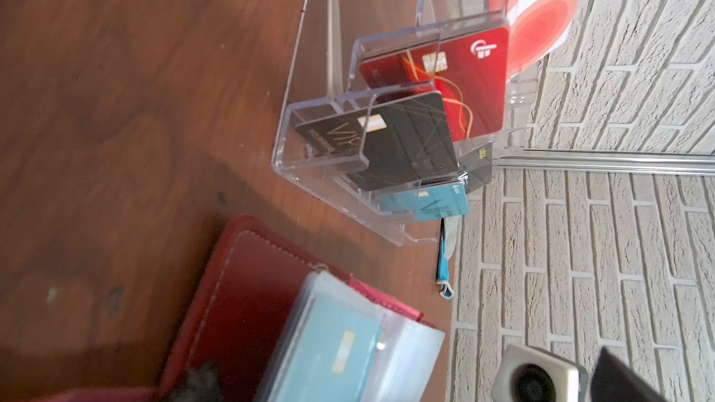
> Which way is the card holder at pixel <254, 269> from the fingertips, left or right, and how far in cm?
4.7 cm left
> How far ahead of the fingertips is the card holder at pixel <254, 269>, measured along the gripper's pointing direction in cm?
Approximately 2.9 cm
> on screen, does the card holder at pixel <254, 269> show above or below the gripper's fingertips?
Above
